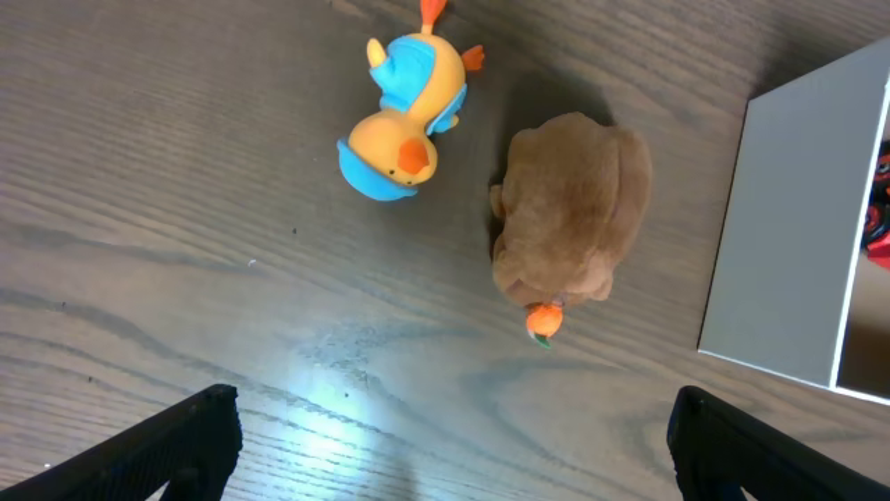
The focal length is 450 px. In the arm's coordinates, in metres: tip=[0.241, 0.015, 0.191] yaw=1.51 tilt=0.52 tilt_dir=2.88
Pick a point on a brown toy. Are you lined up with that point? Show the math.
Brown toy: at (570, 201)
Where the gripper would land: (410, 319)
Error right in the image ≈ 0.075 m
Error up in the image ≈ 0.067 m
Image right, in the arm's axes = (cos(yaw), sin(yaw)) = (cos(1.51), sin(1.51)) = (0.061, 0.998)
Image up, in the arm's axes = (-sin(yaw), cos(yaw)) = (-0.998, 0.061)
Move = error right × image right + error up × image up = 0.075 × (0.061, 0.998) + 0.067 × (-0.998, 0.061) = (-0.062, 0.079) m
Goal = tip + move = (0.241, 0.015) + (-0.062, 0.079) = (0.179, 0.094) m
Distance to move = √((-0.062)² + 0.079²) = 0.100 m
Lined up (within 0.02 m)? 0.100 ≥ 0.02, so no
